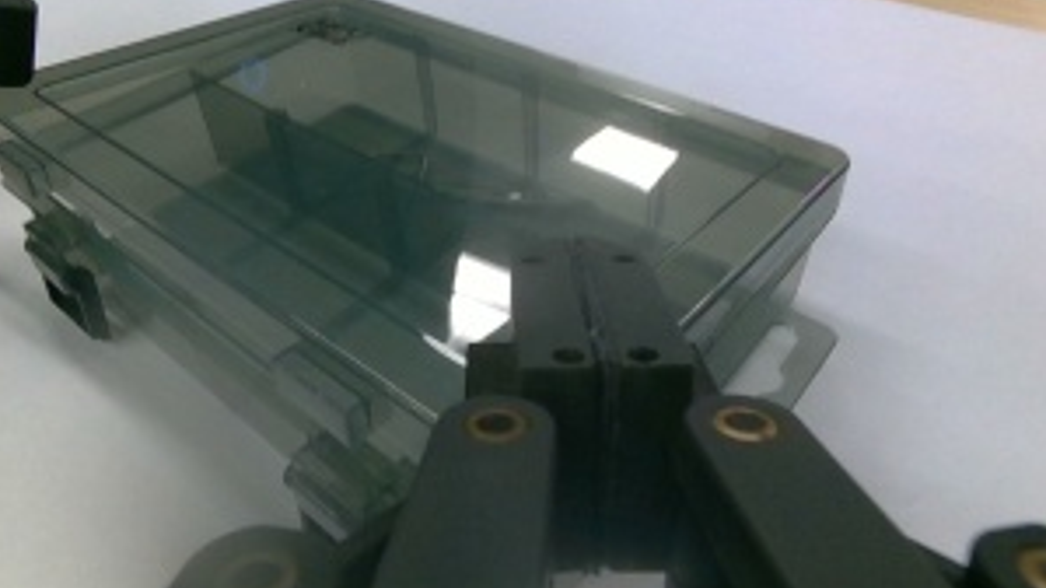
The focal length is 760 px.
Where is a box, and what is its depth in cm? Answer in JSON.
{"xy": [288, 169], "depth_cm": 23.6}
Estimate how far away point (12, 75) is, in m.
0.201
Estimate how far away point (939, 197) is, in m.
0.249
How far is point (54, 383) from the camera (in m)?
0.205
